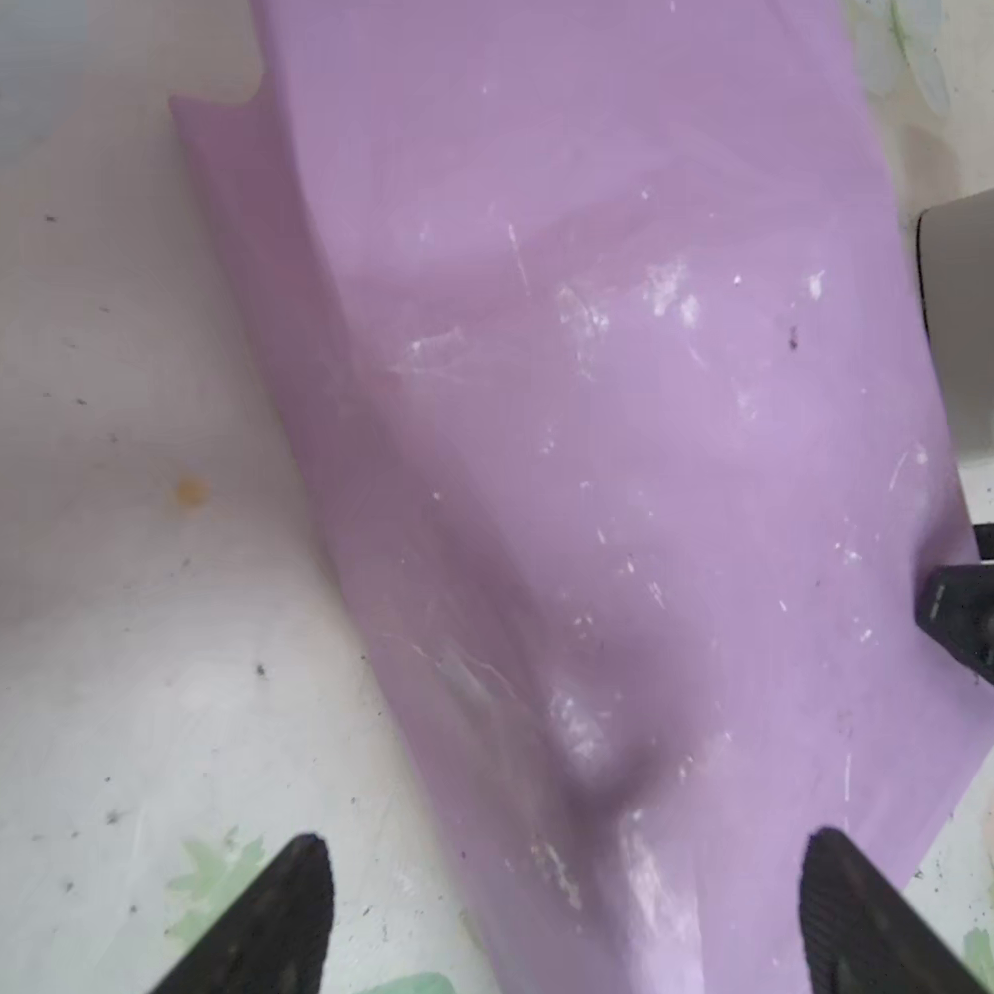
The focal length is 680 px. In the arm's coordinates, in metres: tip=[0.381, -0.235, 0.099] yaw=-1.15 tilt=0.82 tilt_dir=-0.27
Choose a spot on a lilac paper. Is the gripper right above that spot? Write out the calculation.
Lilac paper: at (545, 181)
Where the gripper would land: (368, 762)
Error right in the picture ~ -0.008 m (measured parallel to the ground, though from here the point appears right of the landing spot)
Error up in the picture ~ 0.092 m
Picture right, in the arm's axes = (cos(yaw), sin(yaw)) = (cos(-1.15), sin(-1.15)) = (0.408, -0.913)
Picture up, in the arm's axes = (-sin(yaw), cos(yaw)) = (0.913, 0.408)
Move = error right * picture right + error up * picture up = -0.008 * (0.408, -0.913) + 0.092 * (0.913, 0.408) = (0.081, 0.045) m
Target = tip + move = (0.381, -0.235) + (0.081, 0.045) = (0.462, -0.190) m
Distance to move = sqrt(0.081**2 + 0.045**2) = 0.093 m
Lined up (within 0.02 m)? 0.093 >= 0.02, so no
